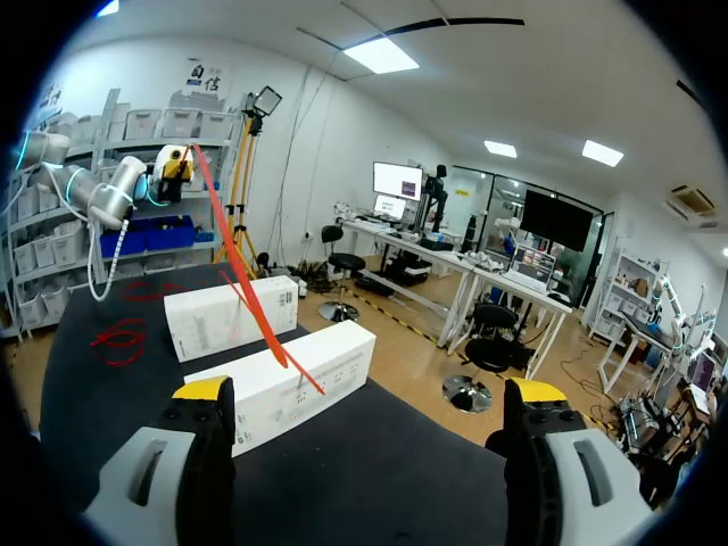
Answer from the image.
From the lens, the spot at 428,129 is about 12.7 feet away.
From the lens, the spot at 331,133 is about 8.8 feet away.
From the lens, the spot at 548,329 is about 5.2 feet away.
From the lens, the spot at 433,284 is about 11.6 feet away.
